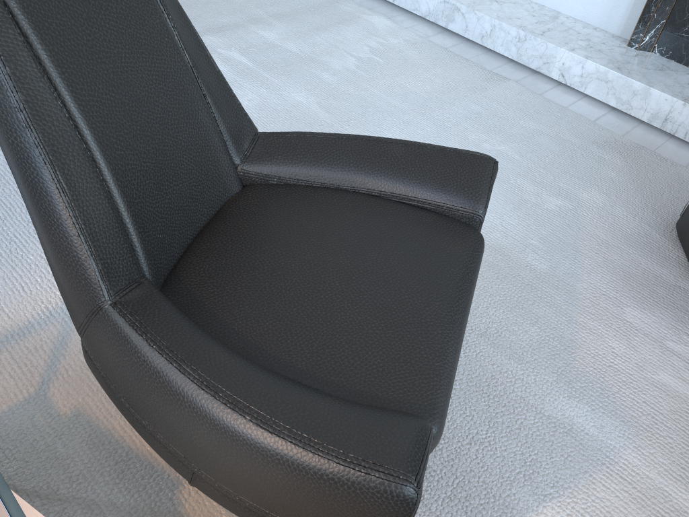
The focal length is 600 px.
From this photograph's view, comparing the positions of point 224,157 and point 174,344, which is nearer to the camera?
point 174,344

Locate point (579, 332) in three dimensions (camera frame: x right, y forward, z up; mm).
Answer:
(602, 1526, -252)

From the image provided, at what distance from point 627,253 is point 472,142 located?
26.2 inches

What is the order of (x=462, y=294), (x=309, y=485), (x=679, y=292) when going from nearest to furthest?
(x=309, y=485)
(x=462, y=294)
(x=679, y=292)

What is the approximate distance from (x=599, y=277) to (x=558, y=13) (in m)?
1.68

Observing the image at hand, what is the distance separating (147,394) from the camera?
866 millimetres

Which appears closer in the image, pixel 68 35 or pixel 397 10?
pixel 68 35

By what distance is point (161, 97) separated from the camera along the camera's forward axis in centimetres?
103

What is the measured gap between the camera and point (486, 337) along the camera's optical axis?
147 centimetres

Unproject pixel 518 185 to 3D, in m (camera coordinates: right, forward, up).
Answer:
(0.58, 2.00, 0.16)

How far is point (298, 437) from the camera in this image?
0.75 m

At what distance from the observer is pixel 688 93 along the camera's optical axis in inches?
91.9

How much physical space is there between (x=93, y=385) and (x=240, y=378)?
59 cm

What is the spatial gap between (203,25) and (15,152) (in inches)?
78.6

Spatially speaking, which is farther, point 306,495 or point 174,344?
point 174,344

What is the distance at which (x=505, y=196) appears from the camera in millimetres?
1943

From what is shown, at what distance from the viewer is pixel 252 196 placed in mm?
1242

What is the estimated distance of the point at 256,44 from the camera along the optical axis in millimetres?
2559

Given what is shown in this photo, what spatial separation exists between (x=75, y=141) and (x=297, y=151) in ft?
1.67

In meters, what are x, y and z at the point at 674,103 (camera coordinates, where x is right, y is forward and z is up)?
(1.27, 2.30, 0.51)

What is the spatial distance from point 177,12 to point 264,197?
1.27 ft

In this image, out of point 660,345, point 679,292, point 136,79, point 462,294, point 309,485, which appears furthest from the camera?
point 679,292

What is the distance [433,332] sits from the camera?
3.29 feet
